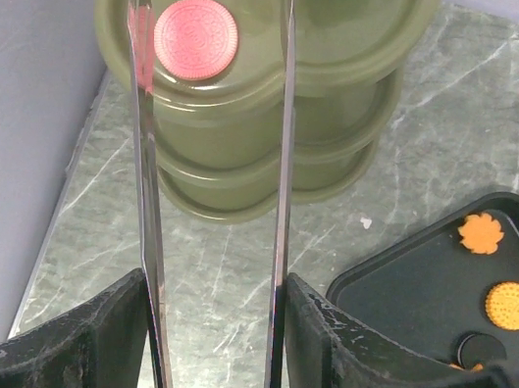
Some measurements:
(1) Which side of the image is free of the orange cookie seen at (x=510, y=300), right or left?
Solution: Left.
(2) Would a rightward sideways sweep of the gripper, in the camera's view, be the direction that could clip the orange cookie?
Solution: Yes.
